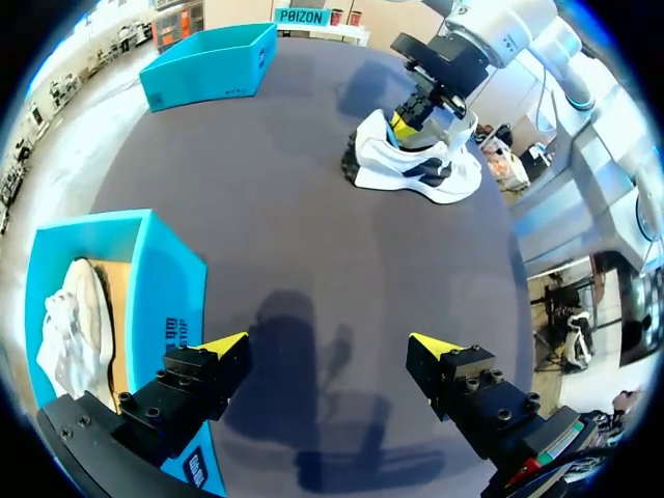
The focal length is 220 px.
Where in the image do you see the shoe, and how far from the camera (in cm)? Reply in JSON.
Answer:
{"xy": [414, 168], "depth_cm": 30.2}

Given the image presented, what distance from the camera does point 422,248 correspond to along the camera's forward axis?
326 mm

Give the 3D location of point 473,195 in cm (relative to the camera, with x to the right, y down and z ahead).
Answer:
(32.0, -13.0, 40.4)

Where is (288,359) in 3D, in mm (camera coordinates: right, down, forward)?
(-50, 127, 240)

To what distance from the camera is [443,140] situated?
0.31 m

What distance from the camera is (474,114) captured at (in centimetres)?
22.7

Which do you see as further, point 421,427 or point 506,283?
point 506,283

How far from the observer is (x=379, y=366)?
25.4 centimetres

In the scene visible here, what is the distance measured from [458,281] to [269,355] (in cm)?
30.7

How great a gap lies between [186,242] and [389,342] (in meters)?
0.31

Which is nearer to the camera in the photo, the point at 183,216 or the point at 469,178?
the point at 183,216

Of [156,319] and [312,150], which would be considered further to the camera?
[312,150]

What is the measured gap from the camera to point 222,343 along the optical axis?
8.2 centimetres

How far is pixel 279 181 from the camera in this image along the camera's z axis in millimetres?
322

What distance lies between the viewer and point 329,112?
0.41 metres

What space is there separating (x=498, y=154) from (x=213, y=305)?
2.65m

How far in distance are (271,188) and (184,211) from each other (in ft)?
0.47

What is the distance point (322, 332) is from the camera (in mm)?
258
